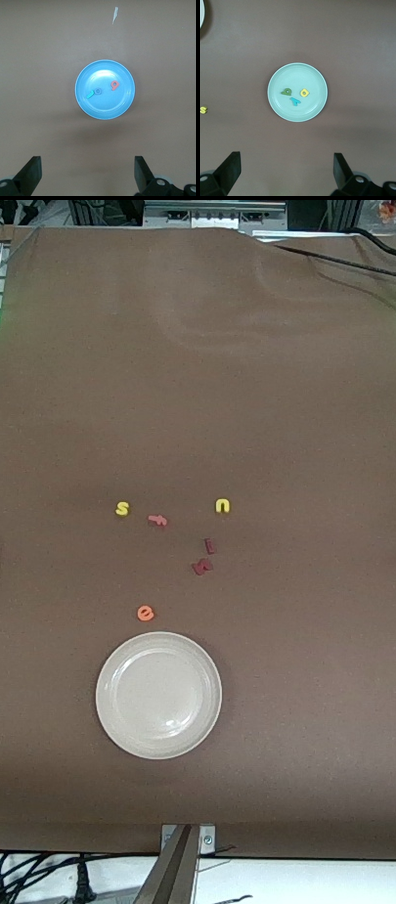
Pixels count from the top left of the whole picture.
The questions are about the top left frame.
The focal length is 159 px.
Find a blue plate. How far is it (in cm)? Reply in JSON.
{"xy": [105, 110], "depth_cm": 54.4}
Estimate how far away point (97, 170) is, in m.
0.585
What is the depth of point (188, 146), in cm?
57.6
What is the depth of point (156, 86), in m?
0.546
